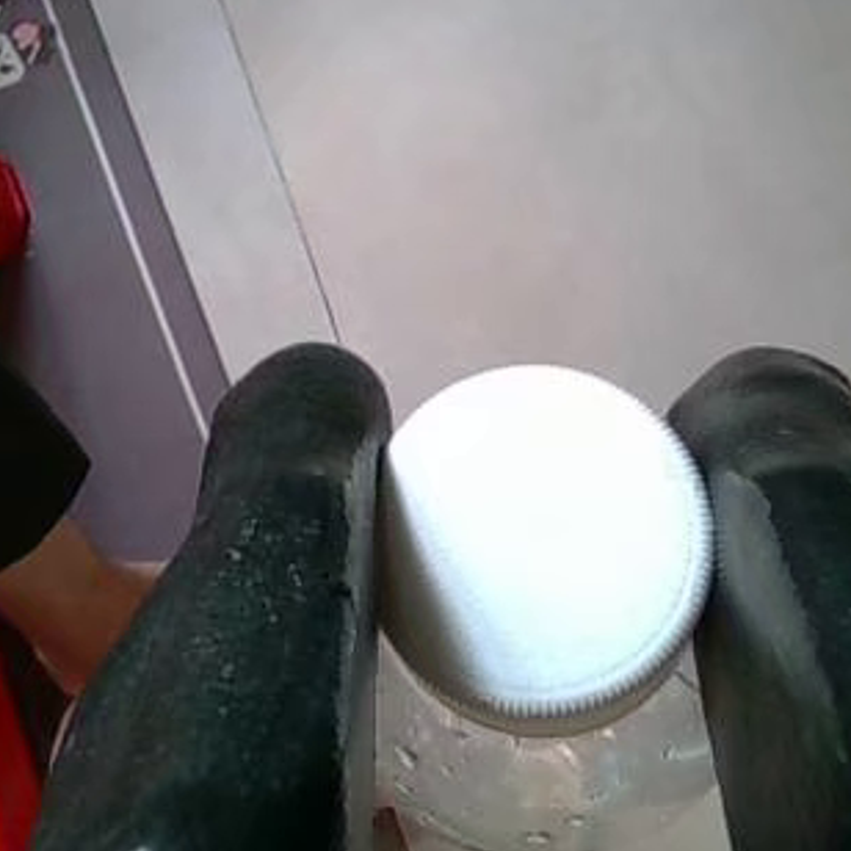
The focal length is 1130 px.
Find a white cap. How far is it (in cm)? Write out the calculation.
Position in the image: (545, 509)
Edge pixels: (545, 366), (545, 733)
Apparent span = 733 − 366 = 367 px
Physical span ≈ 2.9 cm
Distance = focal length × physical span / apparent span = 1130 × 2.9 / 367 = 8.9 cm
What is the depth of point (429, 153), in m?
0.685
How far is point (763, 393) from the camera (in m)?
0.089
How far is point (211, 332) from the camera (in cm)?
75.3
